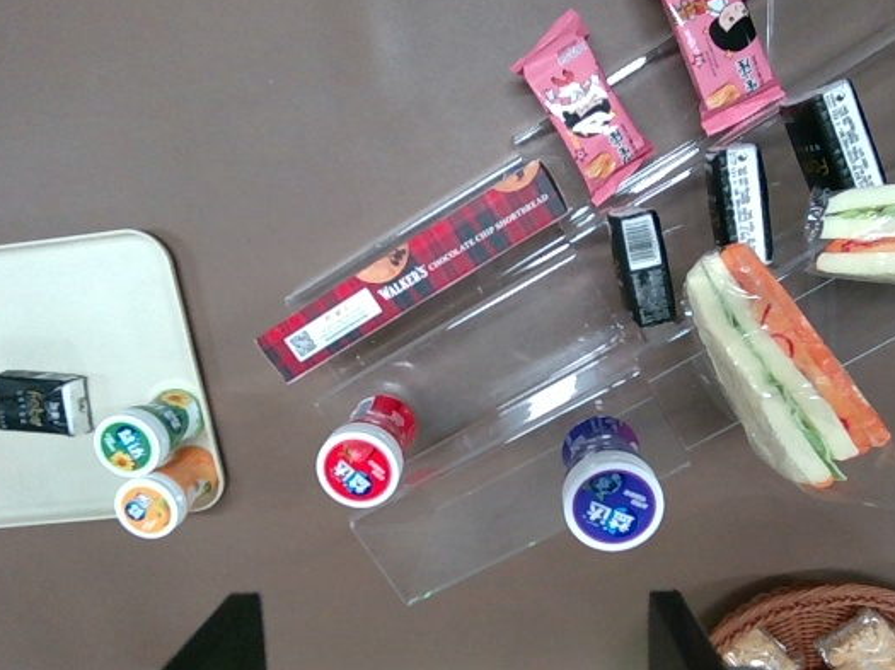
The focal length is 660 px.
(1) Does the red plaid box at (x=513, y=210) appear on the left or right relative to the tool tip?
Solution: right
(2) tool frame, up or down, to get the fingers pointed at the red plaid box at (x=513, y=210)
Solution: up
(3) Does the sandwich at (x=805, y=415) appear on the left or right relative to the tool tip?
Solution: right
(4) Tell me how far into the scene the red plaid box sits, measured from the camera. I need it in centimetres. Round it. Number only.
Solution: 44
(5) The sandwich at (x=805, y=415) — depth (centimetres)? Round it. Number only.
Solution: 34
